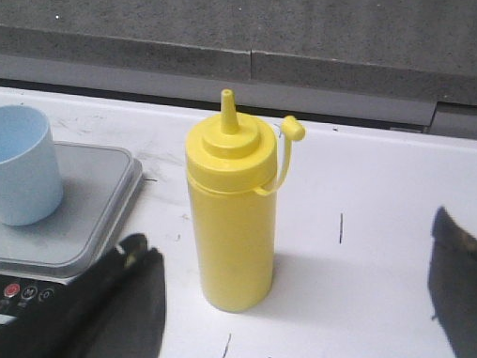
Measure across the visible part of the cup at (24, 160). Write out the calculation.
Physical size ≈ 10.0 cm
Edges: (24, 106), (24, 225)
Size in pixels = 225 - 106 = 119 px
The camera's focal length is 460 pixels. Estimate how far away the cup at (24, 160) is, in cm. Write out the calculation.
Depth = focal length · physical size / size in pixels = 460 · 10.0 / 119 = 38.7 cm
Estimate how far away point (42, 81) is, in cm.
61.0
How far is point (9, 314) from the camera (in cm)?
35.7
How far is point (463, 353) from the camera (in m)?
0.097
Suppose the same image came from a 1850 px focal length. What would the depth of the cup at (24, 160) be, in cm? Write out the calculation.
Depth = focal length · physical size / size in pixels = 1850 · 10.0 / 119 = 155.5 cm
